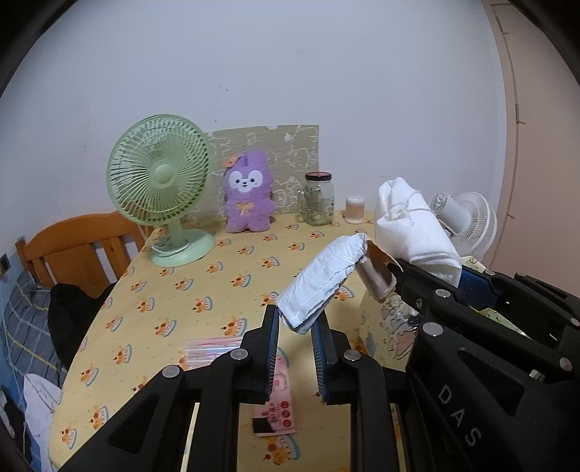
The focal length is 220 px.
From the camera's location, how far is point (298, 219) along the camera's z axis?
0.658 m

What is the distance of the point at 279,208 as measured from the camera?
689mm

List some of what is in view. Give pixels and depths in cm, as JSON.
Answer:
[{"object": "white plastic packet", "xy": [323, 280], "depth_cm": 9.8}]

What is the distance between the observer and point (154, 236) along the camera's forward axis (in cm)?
59.3

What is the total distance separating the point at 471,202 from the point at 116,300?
108.5cm

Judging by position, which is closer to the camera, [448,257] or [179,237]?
[448,257]

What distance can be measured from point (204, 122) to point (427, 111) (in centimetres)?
75.9

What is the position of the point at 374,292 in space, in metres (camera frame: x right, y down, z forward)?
(0.044, 0.021, 0.113)

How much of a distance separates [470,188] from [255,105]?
3.200 ft

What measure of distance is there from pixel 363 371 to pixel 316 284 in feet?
0.147

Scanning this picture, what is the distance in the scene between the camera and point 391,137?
0.625 metres

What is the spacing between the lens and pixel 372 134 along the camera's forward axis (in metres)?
0.615

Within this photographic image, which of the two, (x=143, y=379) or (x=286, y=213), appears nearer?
(x=143, y=379)

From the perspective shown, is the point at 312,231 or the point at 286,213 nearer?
the point at 312,231

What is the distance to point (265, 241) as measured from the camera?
1.758 ft

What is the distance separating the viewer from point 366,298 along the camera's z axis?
0.789 ft

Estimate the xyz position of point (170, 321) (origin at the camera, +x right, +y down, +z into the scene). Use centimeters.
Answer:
(-19.5, 10.8, 30.9)

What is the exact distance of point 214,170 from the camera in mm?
595
